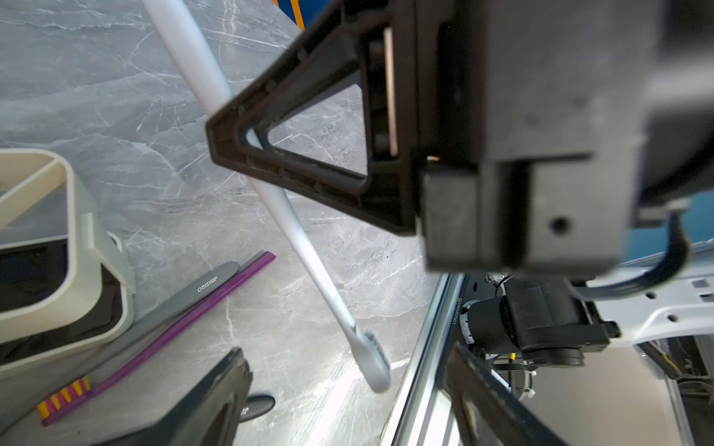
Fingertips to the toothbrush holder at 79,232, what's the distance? About 0.146 meters.
